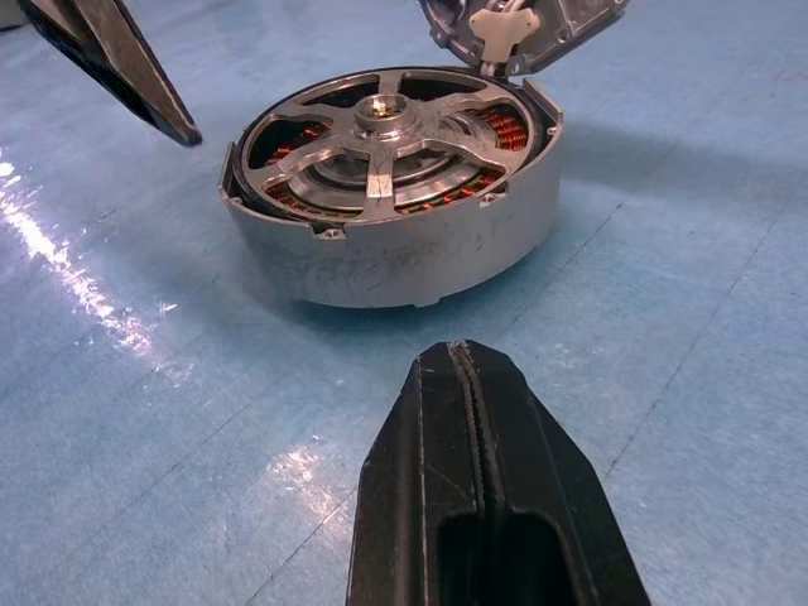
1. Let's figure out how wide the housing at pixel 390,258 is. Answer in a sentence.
The physical width of the housing at pixel 390,258 comes out to 3.7 inches.
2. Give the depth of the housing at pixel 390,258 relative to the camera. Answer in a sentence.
In camera coordinates, the housing at pixel 390,258 has a depth of 4.8 inches.
